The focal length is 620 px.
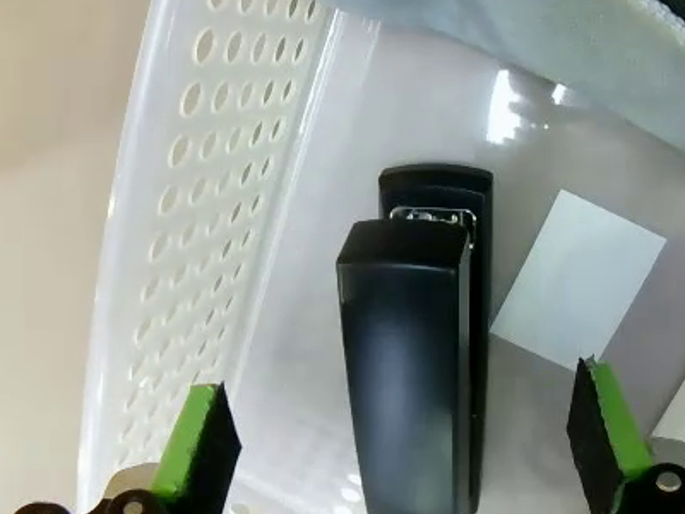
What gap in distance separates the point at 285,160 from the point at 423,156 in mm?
43

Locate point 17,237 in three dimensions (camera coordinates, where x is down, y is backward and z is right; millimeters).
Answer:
(-6, -241, -138)

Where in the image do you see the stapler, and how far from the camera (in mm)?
(408, 386), 148 mm

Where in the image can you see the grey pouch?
(574, 7)

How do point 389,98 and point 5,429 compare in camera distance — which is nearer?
point 389,98

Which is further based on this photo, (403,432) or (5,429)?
(5,429)

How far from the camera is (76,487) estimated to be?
0.280 meters

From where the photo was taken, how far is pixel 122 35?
199mm

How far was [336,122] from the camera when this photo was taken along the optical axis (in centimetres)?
18.6

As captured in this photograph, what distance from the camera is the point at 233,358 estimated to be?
0.219 m

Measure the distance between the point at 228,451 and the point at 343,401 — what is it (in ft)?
0.287

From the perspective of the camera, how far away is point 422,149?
0.592 feet

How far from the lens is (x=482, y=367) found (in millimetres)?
184

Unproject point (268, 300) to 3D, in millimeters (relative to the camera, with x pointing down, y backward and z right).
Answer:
(15, -211, -25)

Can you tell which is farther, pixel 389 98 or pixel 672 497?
pixel 389 98

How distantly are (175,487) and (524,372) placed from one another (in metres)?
0.125

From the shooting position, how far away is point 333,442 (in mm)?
221

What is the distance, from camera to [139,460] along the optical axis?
0.179 m

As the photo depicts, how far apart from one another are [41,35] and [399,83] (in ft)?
0.460
